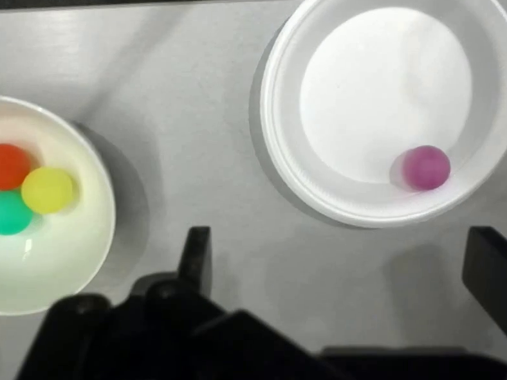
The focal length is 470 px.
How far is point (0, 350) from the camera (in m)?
0.481
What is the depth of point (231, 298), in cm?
47.6
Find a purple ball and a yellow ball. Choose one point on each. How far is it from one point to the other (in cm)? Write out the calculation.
Purple ball: pixel (426, 167), depth ≈ 41.7 cm
Yellow ball: pixel (48, 190), depth ≈ 40.0 cm
Difference in the image plane ≈ 32.7 cm
Depth difference = 41.7 - 40.0 = 1.7 cm
Straight-line distance = √(difference in the image plane² + depth difference²) = √(32.7² + 1.7²) = 32.7 cm
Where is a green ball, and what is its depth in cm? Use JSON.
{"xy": [7, 213], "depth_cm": 40.0}
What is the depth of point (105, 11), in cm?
40.4
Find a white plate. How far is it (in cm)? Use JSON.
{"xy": [385, 85], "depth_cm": 42.5}
